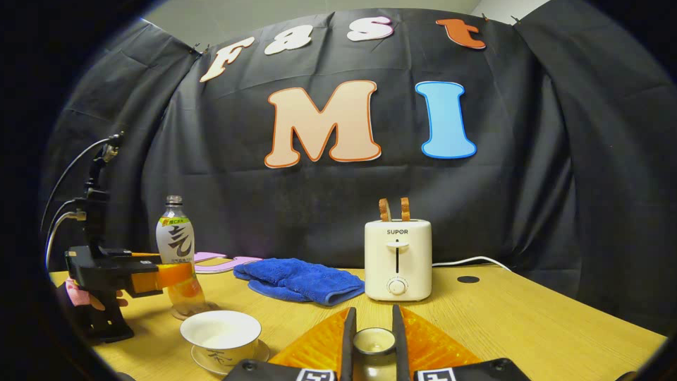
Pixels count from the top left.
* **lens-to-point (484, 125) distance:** 60.0 cm
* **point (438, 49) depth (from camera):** 66.8 cm
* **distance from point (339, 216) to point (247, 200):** 35.4 cm
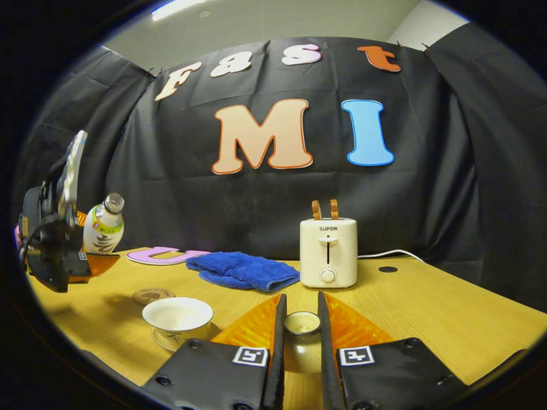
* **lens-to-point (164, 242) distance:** 83.6 cm
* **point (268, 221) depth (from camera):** 71.8 cm
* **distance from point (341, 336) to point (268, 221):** 64.7 cm
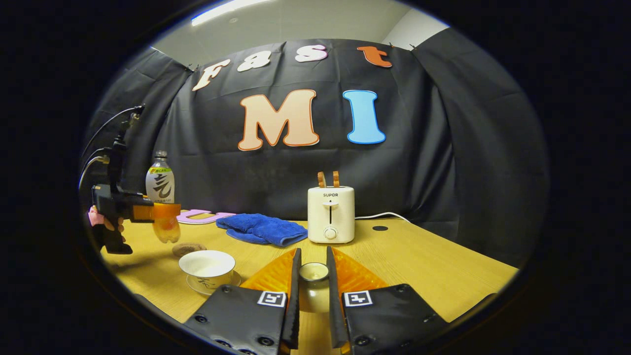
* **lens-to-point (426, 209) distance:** 61.9 cm
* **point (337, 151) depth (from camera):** 67.4 cm
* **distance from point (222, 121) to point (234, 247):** 73.1 cm
